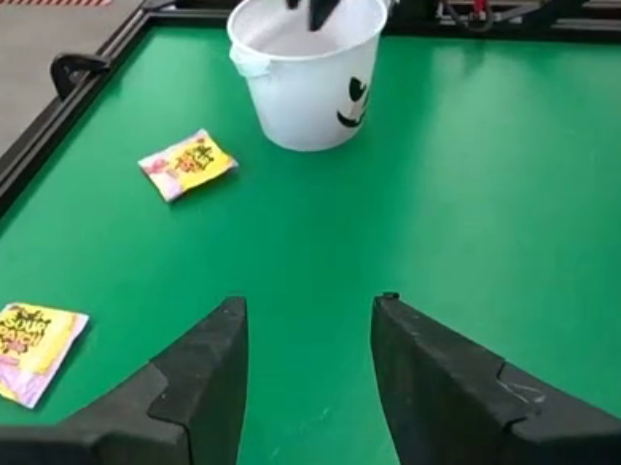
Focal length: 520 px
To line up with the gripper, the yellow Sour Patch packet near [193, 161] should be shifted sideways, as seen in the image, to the right.
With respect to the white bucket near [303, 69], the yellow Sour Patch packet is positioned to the left in the frame.
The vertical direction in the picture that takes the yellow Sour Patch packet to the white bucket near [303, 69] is up.
